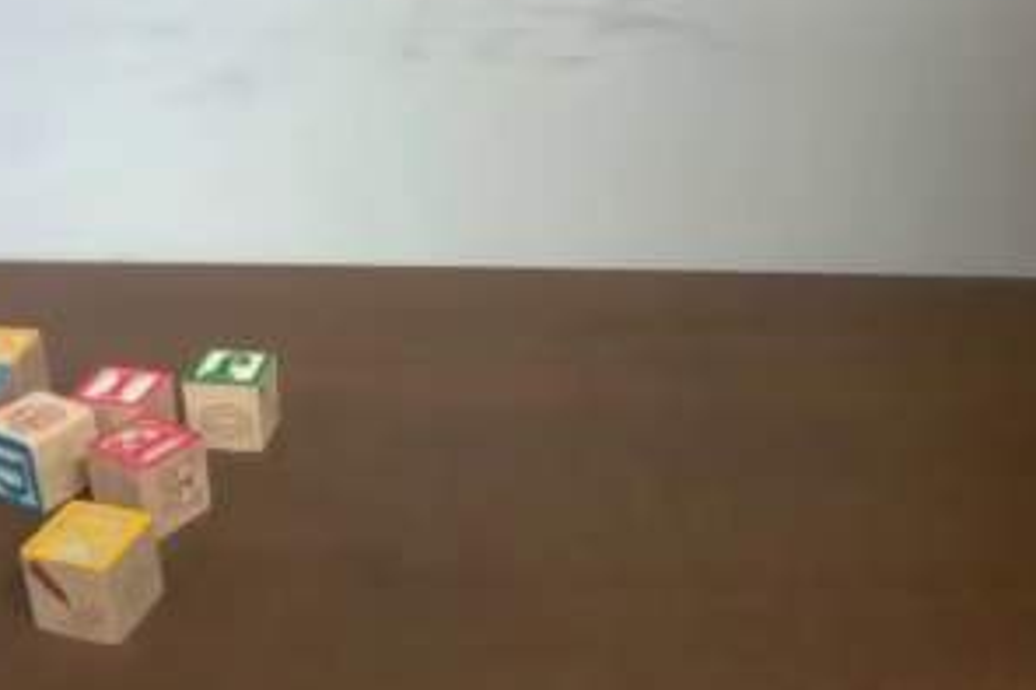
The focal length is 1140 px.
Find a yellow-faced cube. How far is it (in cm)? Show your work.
Location: (89, 551)
Endpoints: (77, 502), (108, 642)
Size in pixels = √((108 - 77)² + (642 - 502)²) = 143 px
Real size ≈ 4.6 cm
Depth = focal length · real size / size in pixels = 1140 · 4.6 / 143 = 36.7 cm
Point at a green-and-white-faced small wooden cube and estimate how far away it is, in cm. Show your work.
Location: (229, 387)
Endpoints: (231, 348), (231, 450)
Size in pixels = 450 - 348 = 102 px
Real size ≈ 4.2 cm
Depth = focal length · real size / size in pixels = 1140 · 4.2 / 102 = 46.9 cm
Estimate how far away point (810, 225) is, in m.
0.638
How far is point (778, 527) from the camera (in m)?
0.430
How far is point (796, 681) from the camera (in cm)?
35.7
